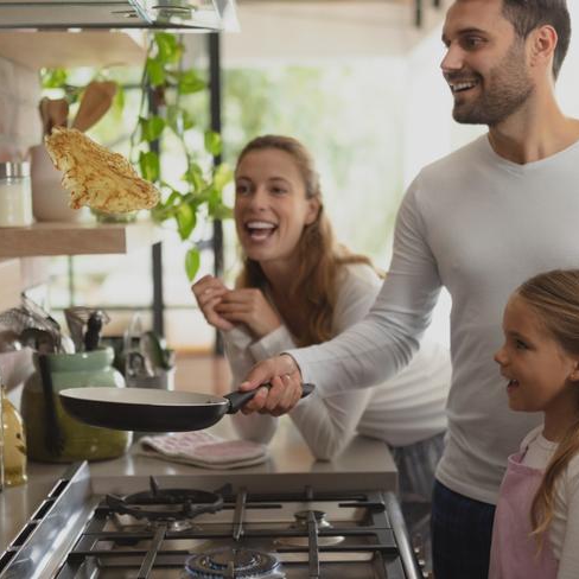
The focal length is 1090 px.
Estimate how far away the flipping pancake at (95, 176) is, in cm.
159.0
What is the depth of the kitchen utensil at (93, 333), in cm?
218.4
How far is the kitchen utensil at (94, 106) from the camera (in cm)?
236.1
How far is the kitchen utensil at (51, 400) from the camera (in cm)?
209.4
